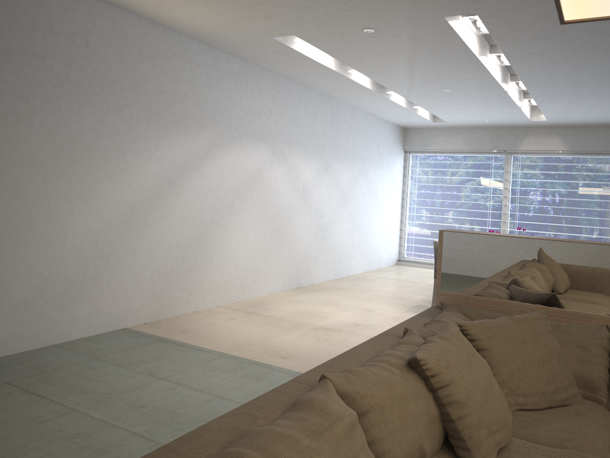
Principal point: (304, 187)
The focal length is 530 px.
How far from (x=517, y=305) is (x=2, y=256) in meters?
3.07

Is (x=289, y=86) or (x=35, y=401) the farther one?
(x=289, y=86)

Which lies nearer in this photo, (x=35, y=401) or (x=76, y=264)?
(x=35, y=401)

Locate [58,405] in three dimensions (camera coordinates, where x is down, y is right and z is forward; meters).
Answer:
(1.11, -1.26, 2.70)

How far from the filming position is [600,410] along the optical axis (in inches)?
80.1

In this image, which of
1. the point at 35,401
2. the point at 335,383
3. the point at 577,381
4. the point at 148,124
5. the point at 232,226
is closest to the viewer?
the point at 335,383

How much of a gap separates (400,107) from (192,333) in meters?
4.69

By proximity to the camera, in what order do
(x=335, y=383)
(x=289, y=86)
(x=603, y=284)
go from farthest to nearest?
1. (x=289, y=86)
2. (x=603, y=284)
3. (x=335, y=383)

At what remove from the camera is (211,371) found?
131 inches

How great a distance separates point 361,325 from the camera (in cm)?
481

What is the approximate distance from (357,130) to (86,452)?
625 centimetres

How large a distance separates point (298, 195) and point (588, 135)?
192 inches

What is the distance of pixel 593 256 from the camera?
243 cm

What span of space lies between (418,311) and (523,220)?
13.4 feet

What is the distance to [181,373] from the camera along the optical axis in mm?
3266

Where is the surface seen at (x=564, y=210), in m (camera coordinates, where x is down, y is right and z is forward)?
(0.36, 4.16, 8.45)

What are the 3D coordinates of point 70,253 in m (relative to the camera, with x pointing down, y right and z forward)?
(0.47, -1.68, 3.78)

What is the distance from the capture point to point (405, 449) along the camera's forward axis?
53.9 inches

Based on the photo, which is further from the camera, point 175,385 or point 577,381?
point 175,385

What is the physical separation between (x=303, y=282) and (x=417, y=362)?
517 centimetres

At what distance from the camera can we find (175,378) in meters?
3.17

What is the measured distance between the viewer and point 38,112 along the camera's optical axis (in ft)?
11.5

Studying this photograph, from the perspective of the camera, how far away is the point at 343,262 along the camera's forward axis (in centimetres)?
768
